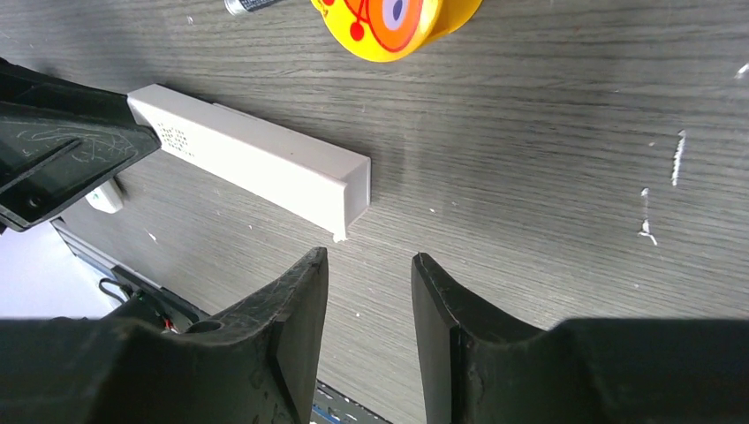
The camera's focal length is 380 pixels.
* **remaining gripper advance to the orange-yellow toy:** 0.7 inches.
